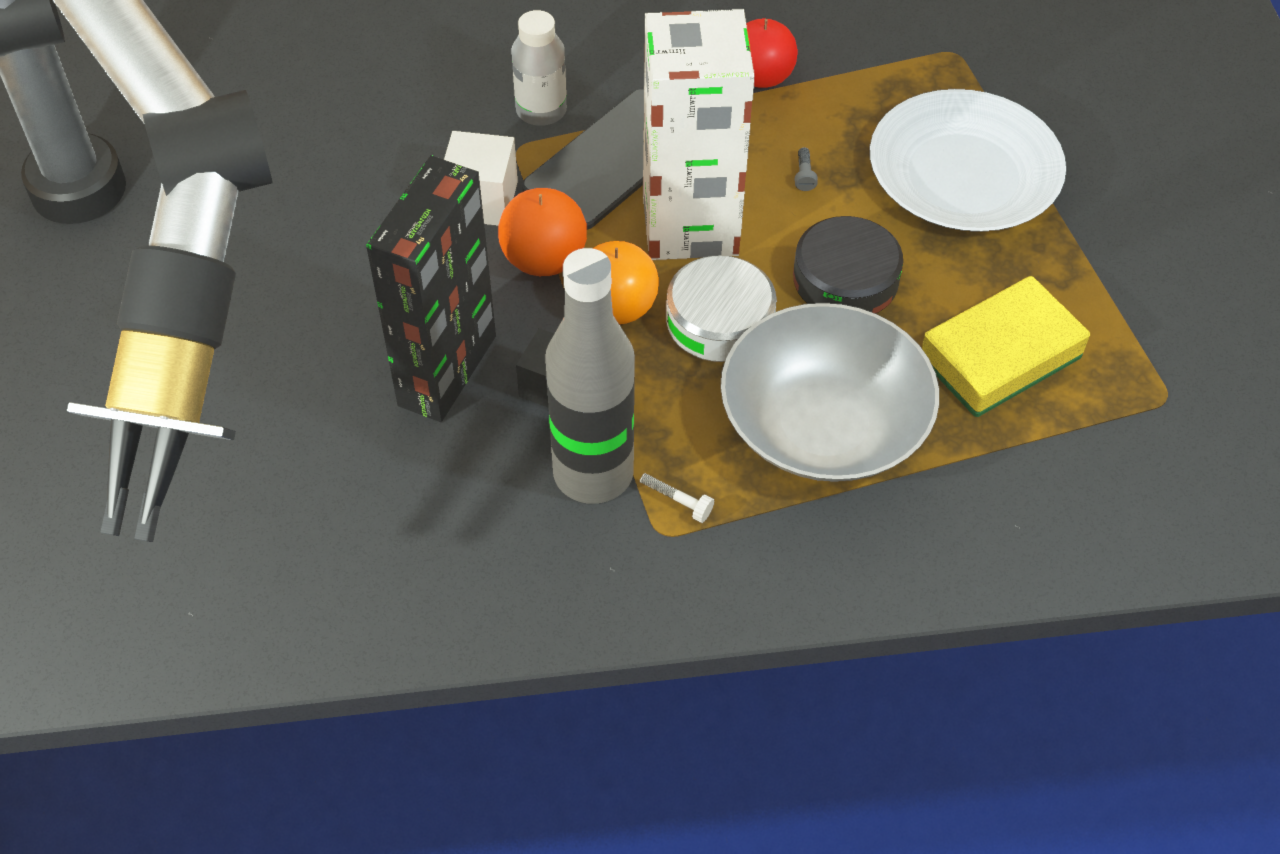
the bottle at (x=539, y=70) to the plate at (x=967, y=160) straight line - 0.37 m
viewer distance to point (x=517, y=588) - 1.16 m
line length point (x=837, y=298) to the sponge at (x=1004, y=345) - 0.13 m
